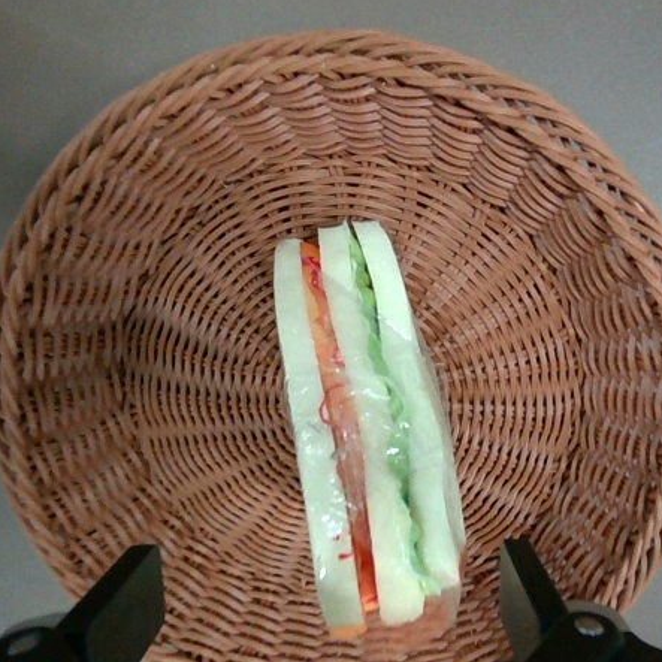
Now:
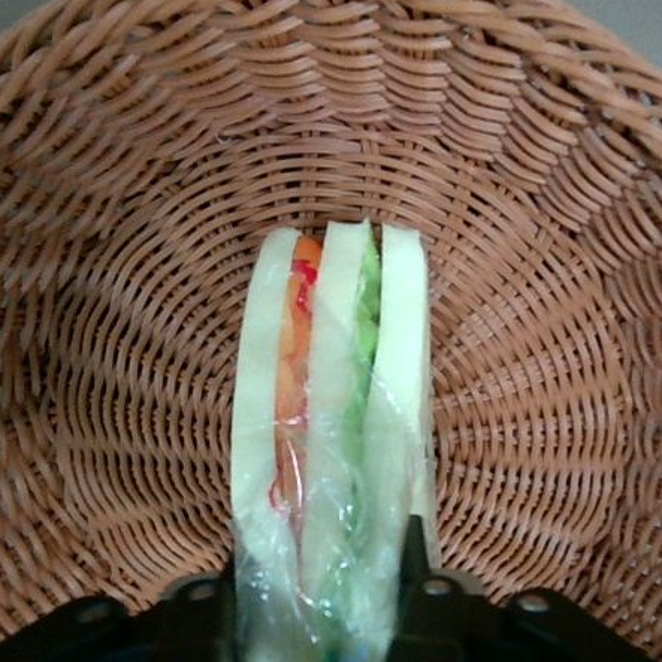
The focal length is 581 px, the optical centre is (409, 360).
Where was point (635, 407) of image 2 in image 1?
[578, 336]
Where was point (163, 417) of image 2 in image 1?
[216, 401]
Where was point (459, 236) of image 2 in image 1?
[414, 226]
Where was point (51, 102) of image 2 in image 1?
[107, 181]
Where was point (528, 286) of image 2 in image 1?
[473, 254]
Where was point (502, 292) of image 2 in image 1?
[454, 262]
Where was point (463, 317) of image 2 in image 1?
[427, 286]
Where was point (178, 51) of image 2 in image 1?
[187, 130]
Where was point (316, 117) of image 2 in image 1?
[292, 156]
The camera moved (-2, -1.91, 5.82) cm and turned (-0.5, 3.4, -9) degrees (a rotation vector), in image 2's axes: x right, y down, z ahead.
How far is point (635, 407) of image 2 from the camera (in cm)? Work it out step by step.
Match in image 1: (578, 336)
Lens distortion: small
With the camera's turn undone = (578, 336) rotated by (0.5, -3.4, 9) degrees = (543, 355)
Shift in x = 543 − 635 = -92 px
Pixels from centre = 543 − 409 = 134 px
Depth = (focal length × move right − pixels from centre × move ahead) / shift = (581 × (-2) − 134 × 5.82) / (-92) = (-1162 − 779.88) / (-92) = -1941.88 / (-92) = 21.1 cm
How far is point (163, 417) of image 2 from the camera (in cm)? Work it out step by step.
Match in image 1: (216, 401)
Lens distortion: small
With the camera's turn undone = (216, 401) rotated by (0.5, -3.4, 9) degrees = (173, 363)
Shift in y = 363 − 417 = -54 px
Pixels from centre = 363 − 360 = 3 px
Depth = (focal length × move down − pixels from centre × move ahead) / shift = (581 × (-1.91) − 3 × 5.82) / (-54) = (-1109.71 − 17.46) / (-54) = -1127.17 / (-54) = 20.9 cm
